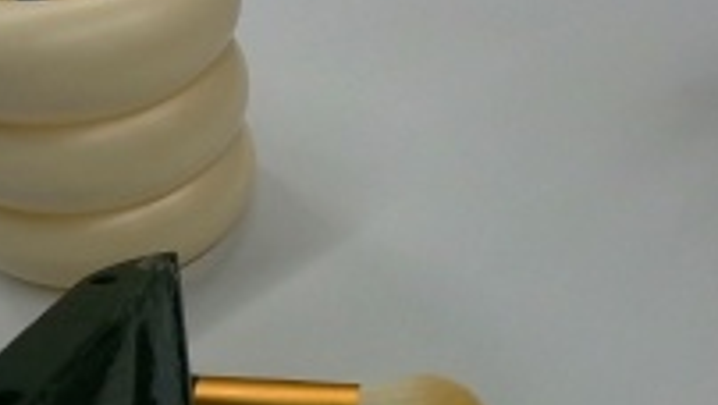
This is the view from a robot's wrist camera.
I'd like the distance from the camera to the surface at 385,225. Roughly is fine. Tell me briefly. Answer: Measured from the camera, the surface at 385,225 is 28 cm away.
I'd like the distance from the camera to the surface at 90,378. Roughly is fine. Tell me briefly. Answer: Measured from the camera, the surface at 90,378 is 8 cm away.
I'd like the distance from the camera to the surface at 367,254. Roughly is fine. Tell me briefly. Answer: Measured from the camera, the surface at 367,254 is 27 cm away.
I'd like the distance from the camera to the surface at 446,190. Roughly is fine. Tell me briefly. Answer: Measured from the camera, the surface at 446,190 is 30 cm away.
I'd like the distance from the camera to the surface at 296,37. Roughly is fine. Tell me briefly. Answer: Measured from the camera, the surface at 296,37 is 39 cm away.
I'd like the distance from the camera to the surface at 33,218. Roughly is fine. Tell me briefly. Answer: Measured from the camera, the surface at 33,218 is 23 cm away.
